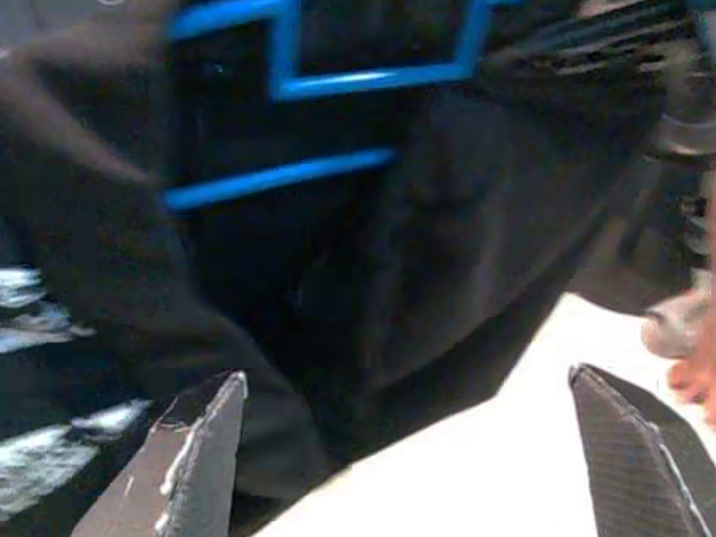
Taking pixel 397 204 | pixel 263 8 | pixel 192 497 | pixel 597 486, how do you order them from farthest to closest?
pixel 397 204, pixel 263 8, pixel 597 486, pixel 192 497

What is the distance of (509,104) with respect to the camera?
266mm

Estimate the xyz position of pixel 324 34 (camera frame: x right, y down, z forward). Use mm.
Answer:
(-12, -81, 223)

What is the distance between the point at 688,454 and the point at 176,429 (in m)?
0.067

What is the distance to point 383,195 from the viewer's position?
0.934ft

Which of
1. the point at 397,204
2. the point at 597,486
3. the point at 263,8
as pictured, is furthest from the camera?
the point at 397,204

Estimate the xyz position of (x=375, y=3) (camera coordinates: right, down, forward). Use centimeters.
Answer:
(0.6, -9.1, 22.3)

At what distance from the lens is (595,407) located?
0.100m

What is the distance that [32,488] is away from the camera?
26.3 cm

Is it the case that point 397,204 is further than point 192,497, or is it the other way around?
point 397,204

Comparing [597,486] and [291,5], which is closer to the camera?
[597,486]

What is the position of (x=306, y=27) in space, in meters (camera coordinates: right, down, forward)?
(-0.018, -0.081, 0.219)

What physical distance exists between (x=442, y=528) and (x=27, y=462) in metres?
0.713

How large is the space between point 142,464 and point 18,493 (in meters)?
0.225

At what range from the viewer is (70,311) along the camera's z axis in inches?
8.73

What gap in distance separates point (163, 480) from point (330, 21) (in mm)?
182

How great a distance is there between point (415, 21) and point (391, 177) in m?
0.069

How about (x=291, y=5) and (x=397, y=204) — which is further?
(x=397, y=204)

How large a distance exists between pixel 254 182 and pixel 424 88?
76 mm

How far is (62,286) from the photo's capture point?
213mm

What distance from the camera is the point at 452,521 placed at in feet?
2.855

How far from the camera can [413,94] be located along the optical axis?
25.4cm

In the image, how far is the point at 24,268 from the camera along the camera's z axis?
0.673 feet
